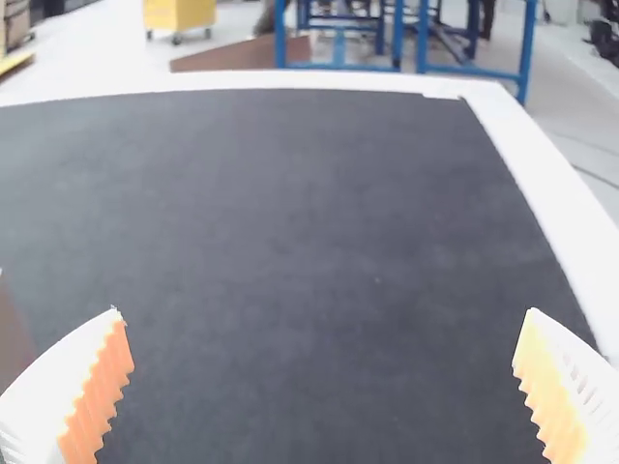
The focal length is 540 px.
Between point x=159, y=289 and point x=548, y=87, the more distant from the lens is point x=548, y=87.
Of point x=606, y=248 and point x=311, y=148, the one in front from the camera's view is point x=606, y=248.
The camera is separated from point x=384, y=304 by 0.435 m.
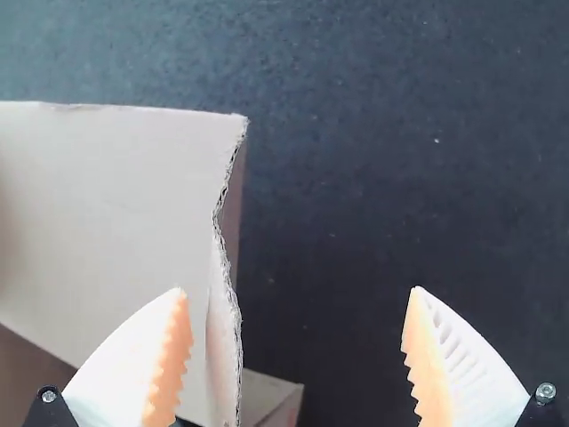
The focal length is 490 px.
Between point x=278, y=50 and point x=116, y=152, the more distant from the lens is point x=278, y=50.
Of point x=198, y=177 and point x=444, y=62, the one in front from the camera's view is point x=198, y=177.
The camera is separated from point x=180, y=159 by 0.158 m.
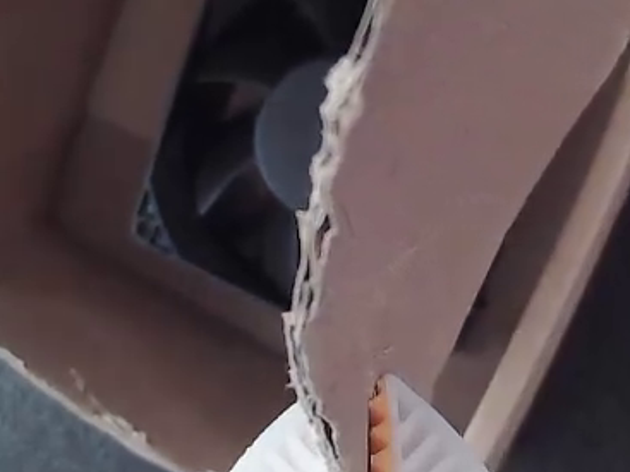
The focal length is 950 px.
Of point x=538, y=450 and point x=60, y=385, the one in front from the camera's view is point x=60, y=385.
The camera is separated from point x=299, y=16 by 0.247 m.
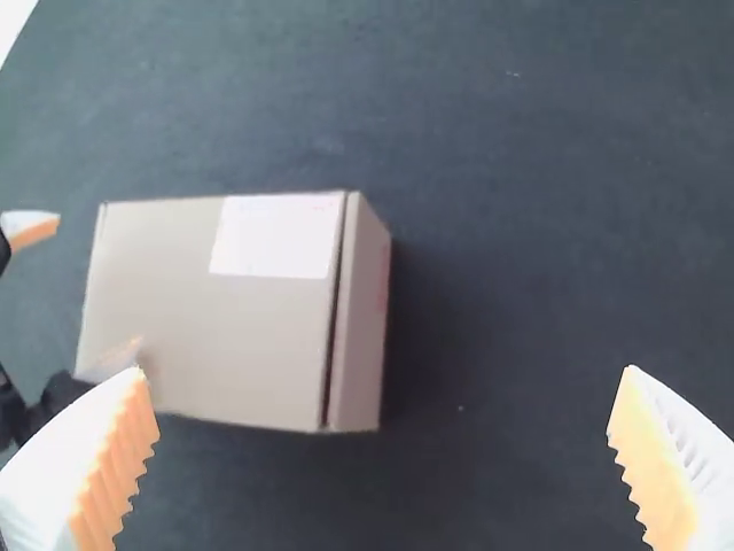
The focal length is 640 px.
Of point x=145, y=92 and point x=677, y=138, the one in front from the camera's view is point x=677, y=138.
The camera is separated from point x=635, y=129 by 0.398 m.
